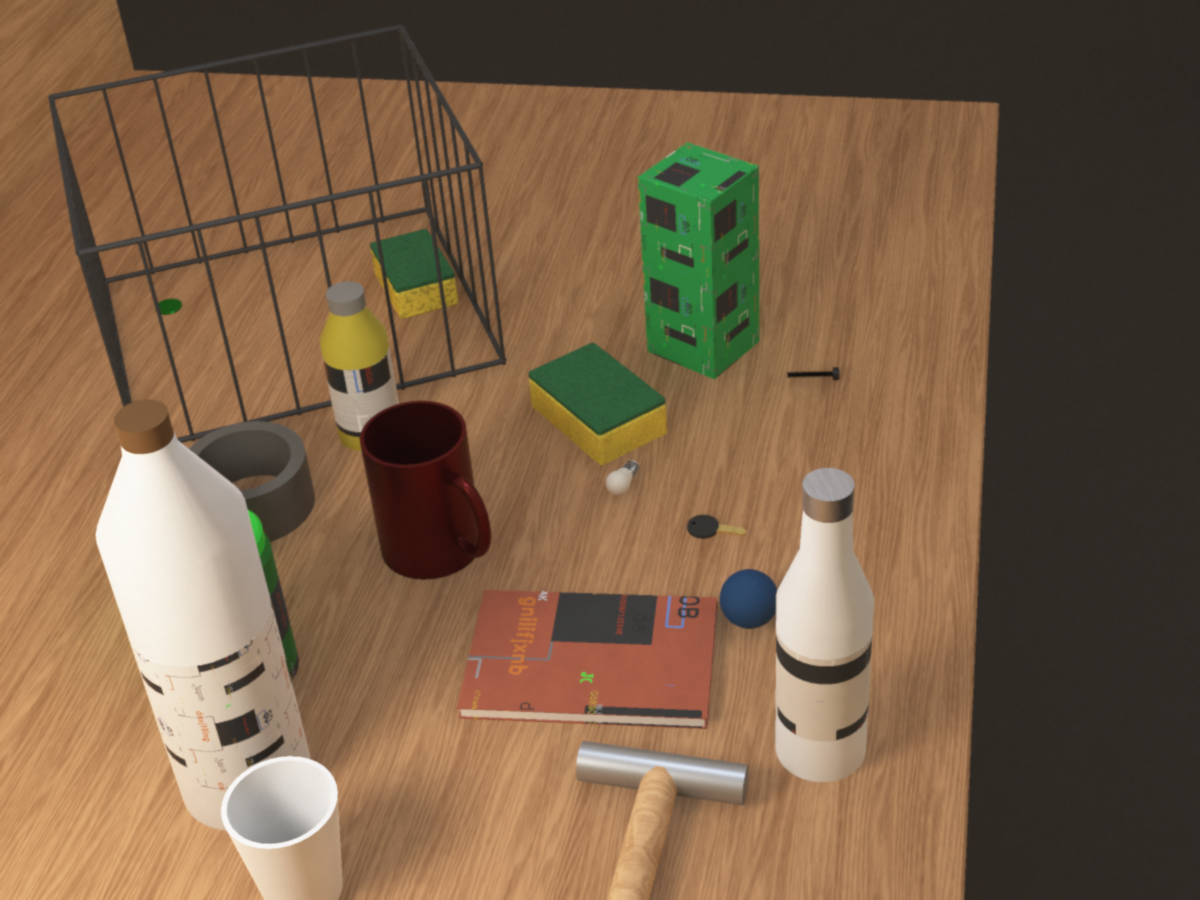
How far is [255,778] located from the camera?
1.045 m

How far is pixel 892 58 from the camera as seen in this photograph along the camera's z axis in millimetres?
3578

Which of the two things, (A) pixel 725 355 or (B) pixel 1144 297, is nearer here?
(A) pixel 725 355

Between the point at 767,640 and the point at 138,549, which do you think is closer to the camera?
the point at 138,549

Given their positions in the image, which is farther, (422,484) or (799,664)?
(422,484)

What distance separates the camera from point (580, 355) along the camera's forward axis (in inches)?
56.66

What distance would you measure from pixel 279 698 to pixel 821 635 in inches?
13.50

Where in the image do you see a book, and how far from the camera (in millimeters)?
[591, 659], 1201 millimeters

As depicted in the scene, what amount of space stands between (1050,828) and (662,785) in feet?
3.542

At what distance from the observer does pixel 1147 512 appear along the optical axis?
2.441 meters

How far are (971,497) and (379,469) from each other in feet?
1.505

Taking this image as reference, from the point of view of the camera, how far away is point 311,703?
1.200m

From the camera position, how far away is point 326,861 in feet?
3.381

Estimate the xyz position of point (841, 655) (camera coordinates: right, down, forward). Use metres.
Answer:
(0.148, 0.126, 1.044)

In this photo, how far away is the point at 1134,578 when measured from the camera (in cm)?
233.9

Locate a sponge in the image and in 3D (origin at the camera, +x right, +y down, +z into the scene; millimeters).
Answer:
[598,403], at (-1, -38, 1386)

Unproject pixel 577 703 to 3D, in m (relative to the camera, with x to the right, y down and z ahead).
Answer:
(-0.015, 0.174, 1.170)

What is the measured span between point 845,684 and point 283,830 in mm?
365

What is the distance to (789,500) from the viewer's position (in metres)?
1.336
